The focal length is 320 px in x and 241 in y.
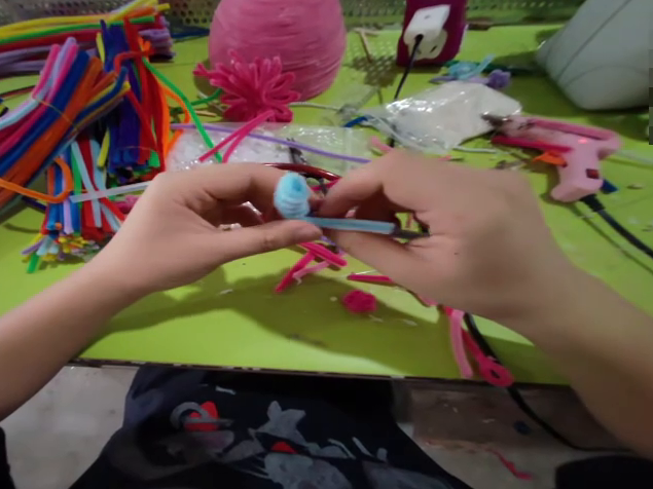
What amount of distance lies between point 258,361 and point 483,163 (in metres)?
0.353

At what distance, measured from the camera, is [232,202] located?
0.659 feet

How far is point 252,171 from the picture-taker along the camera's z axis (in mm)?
162

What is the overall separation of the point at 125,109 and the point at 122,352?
0.321 meters

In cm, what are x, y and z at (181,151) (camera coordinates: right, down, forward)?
(-15.0, -12.9, 33.2)

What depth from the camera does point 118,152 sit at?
285 mm

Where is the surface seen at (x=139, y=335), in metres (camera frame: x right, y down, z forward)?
(-0.142, 0.092, 0.213)

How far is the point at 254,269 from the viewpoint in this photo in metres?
0.275

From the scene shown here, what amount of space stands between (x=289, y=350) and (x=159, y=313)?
0.111m

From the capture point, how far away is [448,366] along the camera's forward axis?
25.2 centimetres

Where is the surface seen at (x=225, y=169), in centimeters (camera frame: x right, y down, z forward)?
(-4.8, -4.8, 15.6)

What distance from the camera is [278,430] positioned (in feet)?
0.845

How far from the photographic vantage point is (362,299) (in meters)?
0.267

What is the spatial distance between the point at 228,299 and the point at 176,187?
14.1 centimetres

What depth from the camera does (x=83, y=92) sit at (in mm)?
277

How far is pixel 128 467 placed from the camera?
151mm
